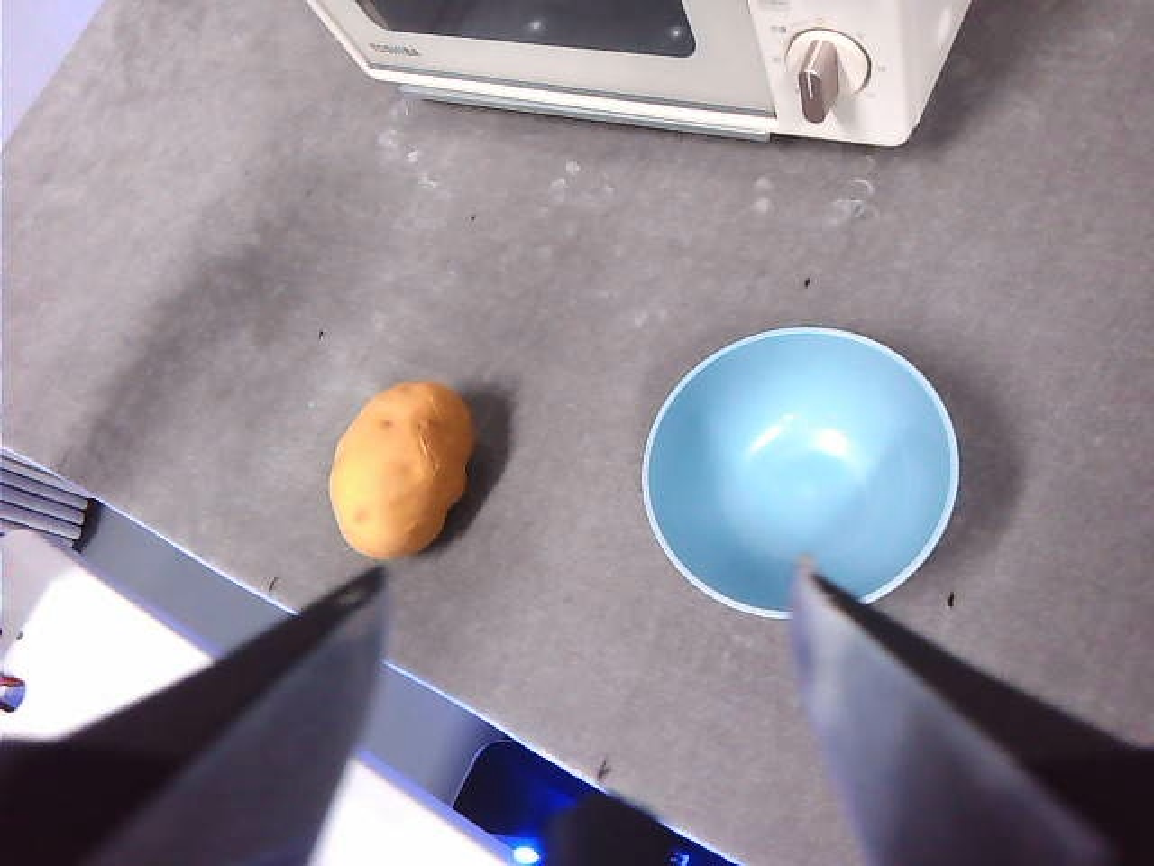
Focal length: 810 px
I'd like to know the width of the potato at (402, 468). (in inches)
2.6
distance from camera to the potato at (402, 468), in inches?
15.3
